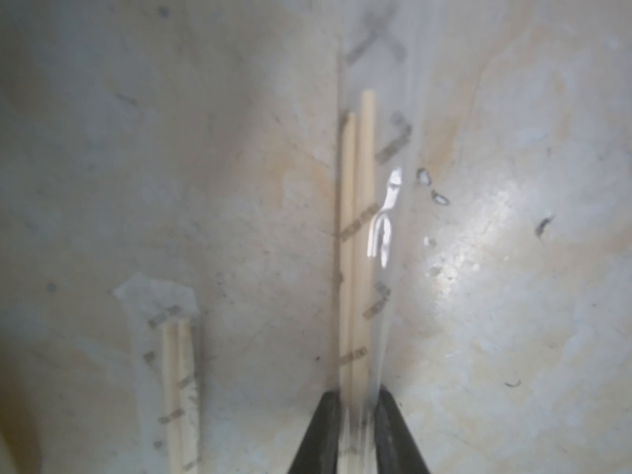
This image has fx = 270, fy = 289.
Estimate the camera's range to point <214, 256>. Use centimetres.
7.9 cm.
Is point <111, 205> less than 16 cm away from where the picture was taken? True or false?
true
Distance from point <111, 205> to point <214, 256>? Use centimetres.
That's roughly 2.8 cm.
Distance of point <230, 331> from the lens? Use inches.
Close to 3.3 in.
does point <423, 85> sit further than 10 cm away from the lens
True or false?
false
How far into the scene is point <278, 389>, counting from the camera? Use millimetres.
Somewhere near 90 mm.
